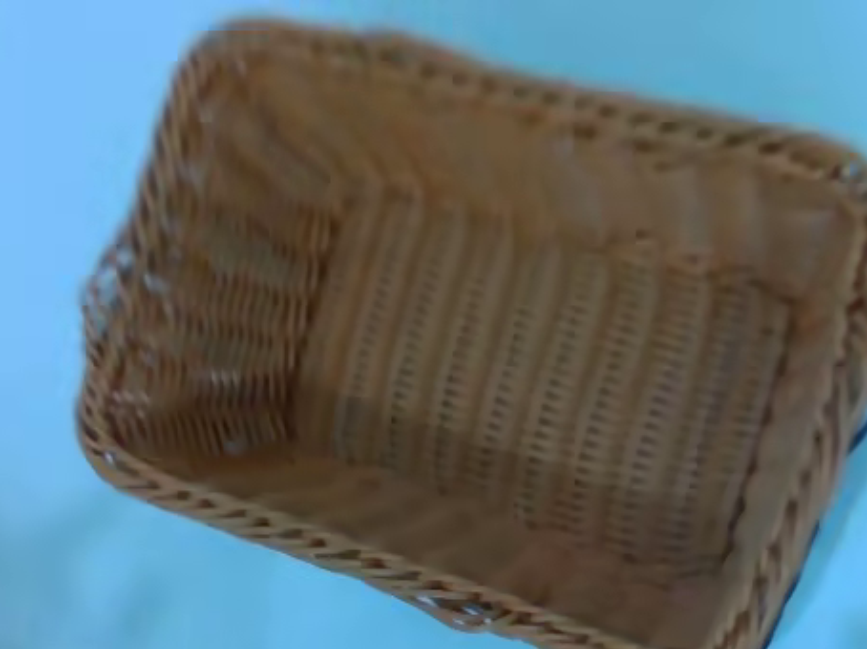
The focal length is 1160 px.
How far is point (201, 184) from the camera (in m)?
0.52
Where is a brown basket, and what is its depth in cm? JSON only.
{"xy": [518, 382], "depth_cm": 56.8}
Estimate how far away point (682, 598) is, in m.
0.51
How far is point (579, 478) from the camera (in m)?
0.56
